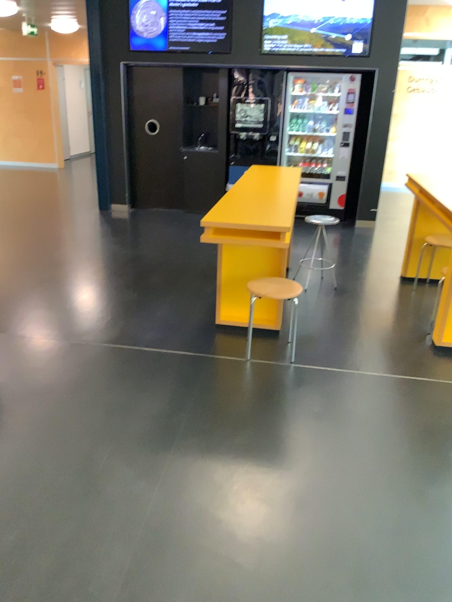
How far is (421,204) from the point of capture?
4469 mm

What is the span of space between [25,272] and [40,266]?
0.20m

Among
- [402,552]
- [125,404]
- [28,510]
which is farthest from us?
[125,404]

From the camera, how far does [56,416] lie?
255 cm

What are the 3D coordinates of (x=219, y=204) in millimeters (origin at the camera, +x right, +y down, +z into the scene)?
(-40, -586, 3275)

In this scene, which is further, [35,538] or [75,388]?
[75,388]

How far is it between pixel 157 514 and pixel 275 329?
5.97 feet

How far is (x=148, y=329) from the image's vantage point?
11.6ft

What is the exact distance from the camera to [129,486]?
2111 mm

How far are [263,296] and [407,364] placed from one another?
1.00 meters

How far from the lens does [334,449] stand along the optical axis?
94.0 inches

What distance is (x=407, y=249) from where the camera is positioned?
14.6 ft

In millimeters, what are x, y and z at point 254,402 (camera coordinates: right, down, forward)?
(159, 588, 2738)

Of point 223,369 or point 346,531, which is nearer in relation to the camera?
point 346,531

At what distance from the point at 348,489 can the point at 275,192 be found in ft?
6.81

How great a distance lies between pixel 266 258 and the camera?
338cm

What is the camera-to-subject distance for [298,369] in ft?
10.1

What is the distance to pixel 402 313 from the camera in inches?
154

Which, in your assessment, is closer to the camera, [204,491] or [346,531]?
[346,531]

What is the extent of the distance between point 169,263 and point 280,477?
116 inches

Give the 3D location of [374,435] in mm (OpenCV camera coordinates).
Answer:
(740, 698, 2490)

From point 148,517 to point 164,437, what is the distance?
0.50 m

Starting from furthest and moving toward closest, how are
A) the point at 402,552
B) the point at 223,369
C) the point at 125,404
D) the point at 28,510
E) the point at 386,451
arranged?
the point at 223,369, the point at 125,404, the point at 386,451, the point at 28,510, the point at 402,552
